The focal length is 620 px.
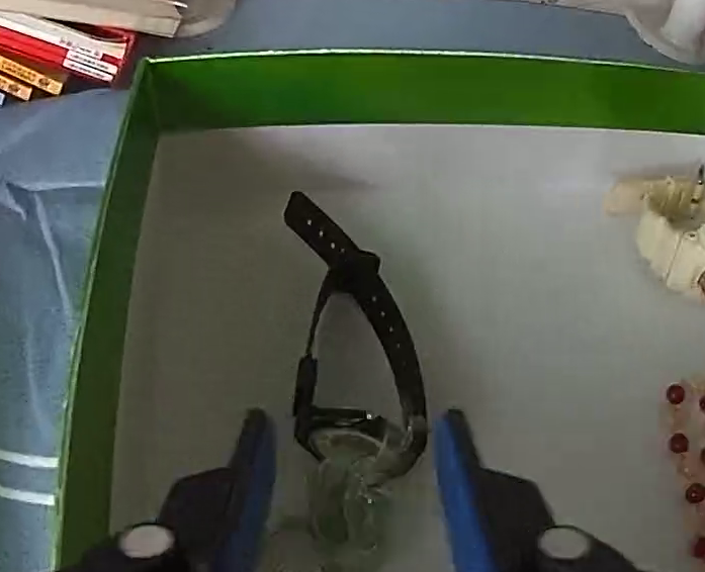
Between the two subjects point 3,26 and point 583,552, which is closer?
point 583,552

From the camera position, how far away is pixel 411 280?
0.24 meters

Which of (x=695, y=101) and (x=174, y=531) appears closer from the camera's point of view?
(x=174, y=531)

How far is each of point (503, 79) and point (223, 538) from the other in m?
0.19

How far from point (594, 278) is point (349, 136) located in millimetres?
116

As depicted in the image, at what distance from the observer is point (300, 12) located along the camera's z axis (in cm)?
37.0

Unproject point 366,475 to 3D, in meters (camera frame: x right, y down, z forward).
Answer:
(0.004, 0.058, 0.184)

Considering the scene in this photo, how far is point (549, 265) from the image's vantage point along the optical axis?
247mm

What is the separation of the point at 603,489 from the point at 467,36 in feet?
0.95

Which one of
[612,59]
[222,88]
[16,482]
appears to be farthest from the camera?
[612,59]

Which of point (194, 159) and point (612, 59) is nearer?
point (194, 159)

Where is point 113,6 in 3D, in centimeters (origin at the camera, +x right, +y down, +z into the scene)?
(-11.7, -13.6, 26.7)

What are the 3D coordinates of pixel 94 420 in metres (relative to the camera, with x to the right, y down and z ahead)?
(-0.063, 0.033, 0.140)

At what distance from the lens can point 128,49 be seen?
0.29 m

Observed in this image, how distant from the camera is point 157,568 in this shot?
7.2cm

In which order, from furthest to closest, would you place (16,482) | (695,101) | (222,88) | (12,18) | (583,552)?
(12,18) → (695,101) → (222,88) → (16,482) → (583,552)

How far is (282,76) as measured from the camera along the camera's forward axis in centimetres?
21.2

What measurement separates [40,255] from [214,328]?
8.8 centimetres

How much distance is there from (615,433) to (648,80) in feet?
0.46

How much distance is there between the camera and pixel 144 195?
0.20 m

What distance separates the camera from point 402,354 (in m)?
0.21

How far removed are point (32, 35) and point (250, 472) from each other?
27.1 cm

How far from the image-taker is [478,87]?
0.732 ft
